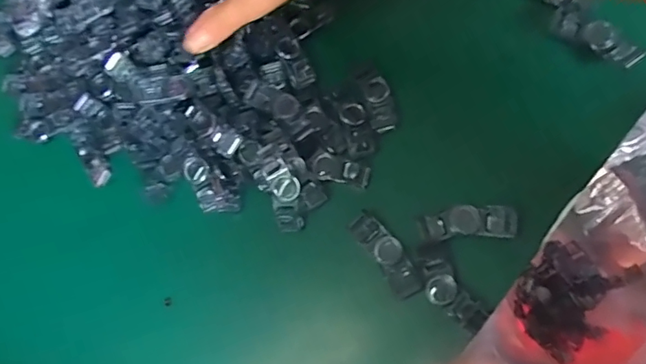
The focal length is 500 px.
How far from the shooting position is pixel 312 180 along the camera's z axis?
0.340m

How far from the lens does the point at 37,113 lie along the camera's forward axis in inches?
16.32

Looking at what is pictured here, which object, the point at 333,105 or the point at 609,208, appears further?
the point at 609,208

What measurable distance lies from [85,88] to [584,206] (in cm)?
48.1

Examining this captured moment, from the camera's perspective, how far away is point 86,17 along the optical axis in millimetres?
414

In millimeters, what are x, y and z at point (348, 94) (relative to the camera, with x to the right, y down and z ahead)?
(18, -62, 354)

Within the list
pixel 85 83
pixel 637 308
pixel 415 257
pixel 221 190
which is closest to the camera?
pixel 415 257

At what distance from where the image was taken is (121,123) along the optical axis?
0.390m

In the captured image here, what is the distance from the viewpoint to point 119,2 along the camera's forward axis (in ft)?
1.350

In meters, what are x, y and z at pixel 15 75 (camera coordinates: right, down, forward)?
(-0.264, -0.091, 0.430)

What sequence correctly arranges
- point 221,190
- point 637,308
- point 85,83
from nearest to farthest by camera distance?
1. point 221,190
2. point 85,83
3. point 637,308

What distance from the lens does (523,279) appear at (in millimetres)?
539

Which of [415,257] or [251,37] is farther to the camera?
[251,37]

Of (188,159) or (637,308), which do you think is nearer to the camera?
(188,159)

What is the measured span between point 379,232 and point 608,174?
0.310 m

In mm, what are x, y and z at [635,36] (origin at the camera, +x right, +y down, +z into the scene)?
(201, -93, 321)

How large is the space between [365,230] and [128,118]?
0.206 m

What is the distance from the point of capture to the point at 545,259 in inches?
21.87

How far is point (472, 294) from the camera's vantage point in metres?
0.300

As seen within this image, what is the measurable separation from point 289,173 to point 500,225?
0.137 metres

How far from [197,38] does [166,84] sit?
67 mm

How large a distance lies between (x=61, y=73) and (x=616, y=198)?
53.1 centimetres

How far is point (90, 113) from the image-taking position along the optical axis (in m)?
0.401
